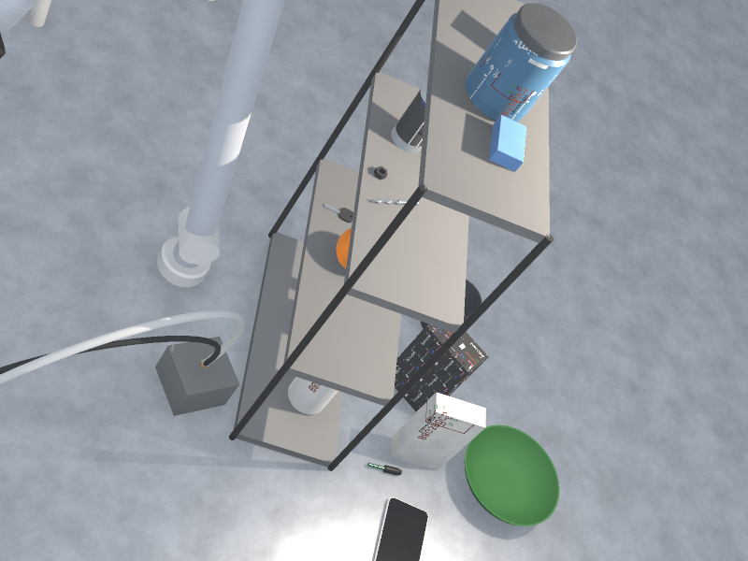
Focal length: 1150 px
I'm about to grab the jar. How wide is it?
Answer: approximately 0.08 metres
Please, the length of the jar?
Answer: approximately 0.15 metres
width of the block at <508, 143>?
Answer: approximately 0.04 metres
